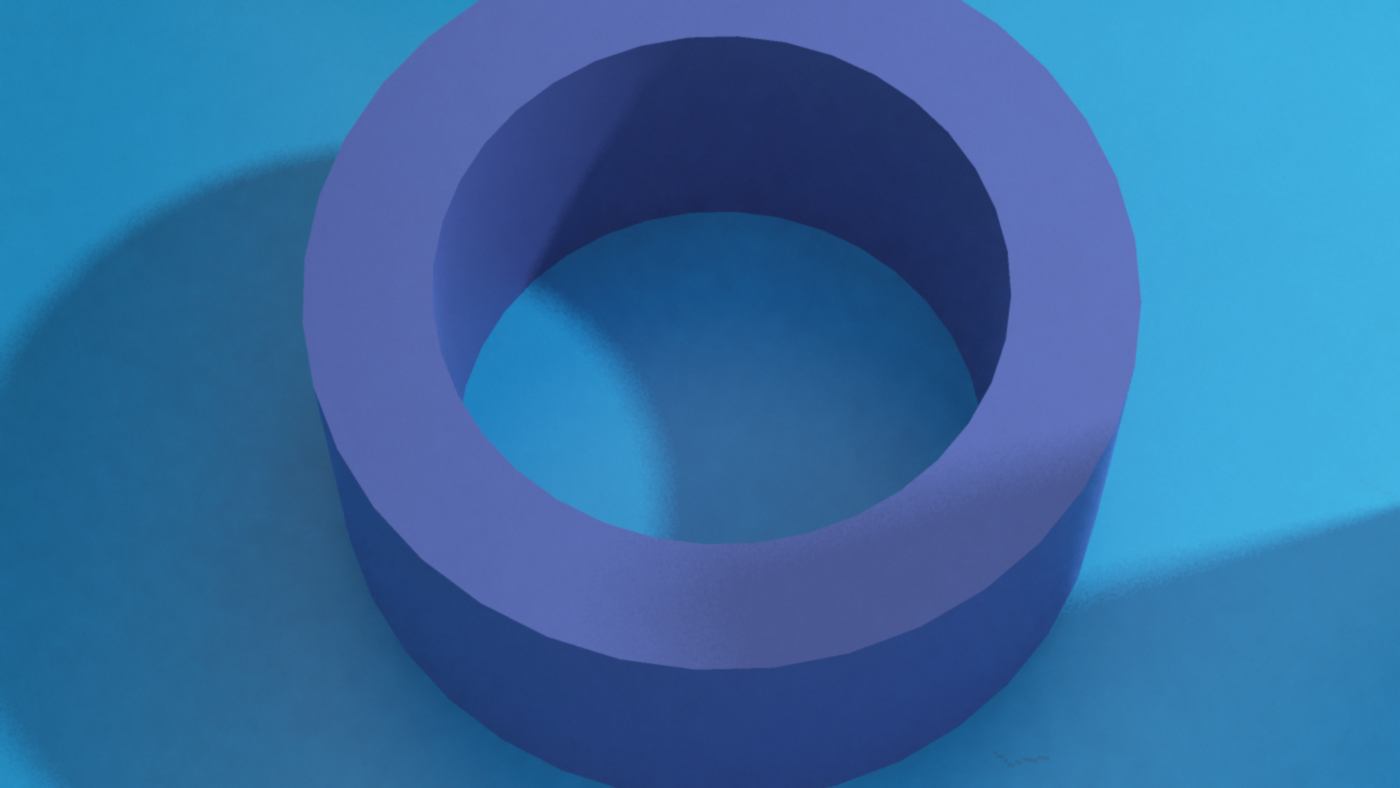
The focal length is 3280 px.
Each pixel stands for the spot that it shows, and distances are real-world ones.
d(pixel column 917, row 555, pixel column 725, row 658) - 3 cm
camera range to pixel column 1063, row 64 - 50 cm
pixel column 917, row 555 camera distance - 41 cm
pixel column 922, row 110 ↔ pixel column 1093, row 361 distance - 4 cm
pixel column 725, row 658 observed depth - 41 cm
pixel column 922, row 110 distance to camera - 44 cm
camera range to pixel column 877, row 416 - 47 cm
pixel column 539, row 669 z-depth - 42 cm
